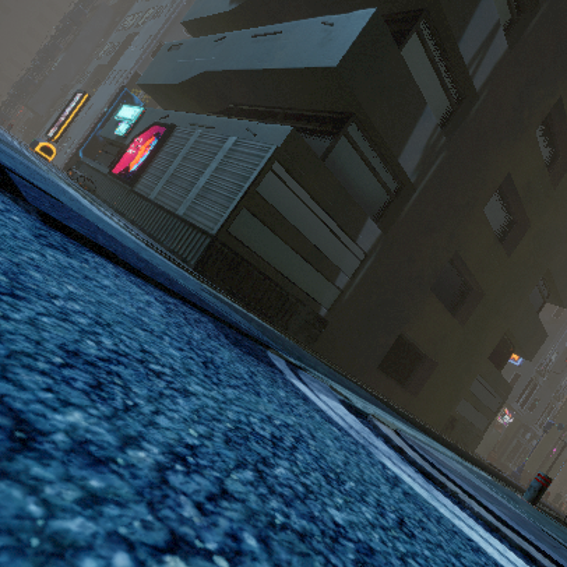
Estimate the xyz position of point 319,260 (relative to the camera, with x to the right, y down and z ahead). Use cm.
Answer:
(89, -51, 1071)

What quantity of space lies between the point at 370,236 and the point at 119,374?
1077 cm

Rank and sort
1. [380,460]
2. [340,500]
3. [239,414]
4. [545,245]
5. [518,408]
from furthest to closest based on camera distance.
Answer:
[518,408] → [545,245] → [380,460] → [239,414] → [340,500]

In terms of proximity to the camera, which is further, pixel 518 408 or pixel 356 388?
pixel 518 408

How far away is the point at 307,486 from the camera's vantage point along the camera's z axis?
1.12m

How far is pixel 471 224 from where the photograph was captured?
44.8 feet

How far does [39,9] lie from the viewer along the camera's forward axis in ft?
278

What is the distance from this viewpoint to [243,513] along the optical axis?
0.78m

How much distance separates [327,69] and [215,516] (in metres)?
10.1

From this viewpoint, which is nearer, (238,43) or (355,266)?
(355,266)

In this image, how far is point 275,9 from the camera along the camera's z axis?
1461cm

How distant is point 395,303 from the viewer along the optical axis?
12.9 m

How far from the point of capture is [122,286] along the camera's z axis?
224cm

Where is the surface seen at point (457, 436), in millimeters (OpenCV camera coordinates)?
(7392, 6503, 18015)

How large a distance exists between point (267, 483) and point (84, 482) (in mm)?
480

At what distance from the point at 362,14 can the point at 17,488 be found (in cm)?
1097

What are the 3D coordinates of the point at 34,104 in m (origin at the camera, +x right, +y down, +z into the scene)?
(-22.75, -16.31, 44.17)

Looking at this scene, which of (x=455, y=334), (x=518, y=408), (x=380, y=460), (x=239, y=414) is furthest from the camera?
(x=518, y=408)

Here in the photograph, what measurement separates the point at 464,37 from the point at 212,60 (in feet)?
23.7

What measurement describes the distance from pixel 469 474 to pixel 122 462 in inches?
191

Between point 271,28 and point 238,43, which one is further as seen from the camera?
point 238,43

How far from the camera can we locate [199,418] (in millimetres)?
1109

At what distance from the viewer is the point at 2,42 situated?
82134 millimetres
